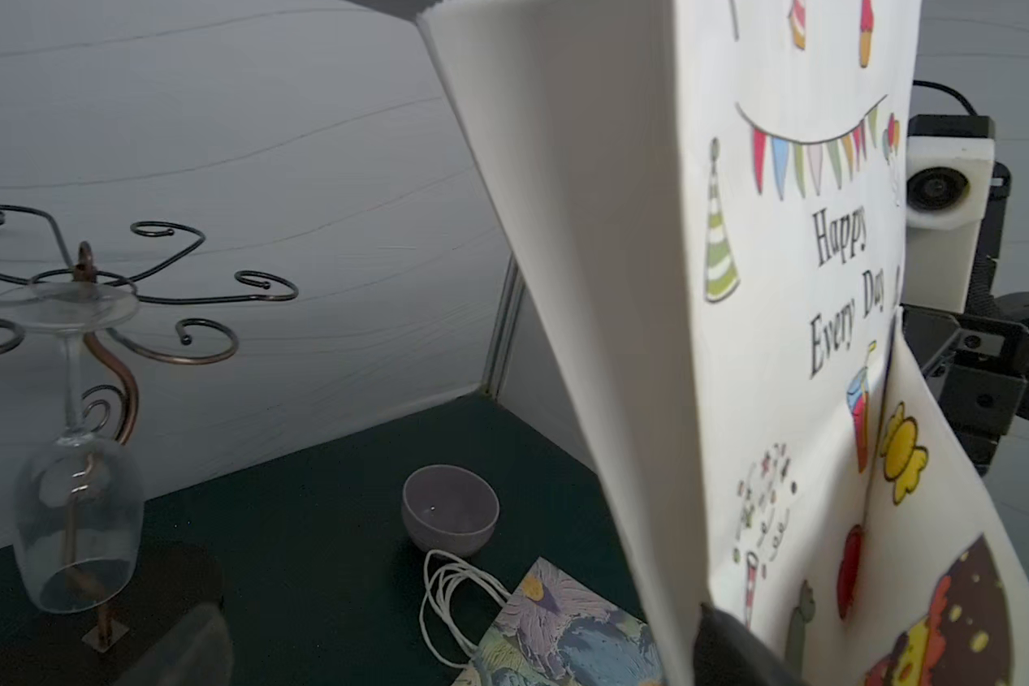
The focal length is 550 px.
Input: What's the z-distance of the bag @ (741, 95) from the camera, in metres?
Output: 0.100 metres
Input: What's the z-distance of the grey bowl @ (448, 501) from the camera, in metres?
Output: 0.670 metres
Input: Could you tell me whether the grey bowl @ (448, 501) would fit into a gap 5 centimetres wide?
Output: no
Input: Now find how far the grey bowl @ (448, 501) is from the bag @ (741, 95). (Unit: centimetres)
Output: 62.0 centimetres
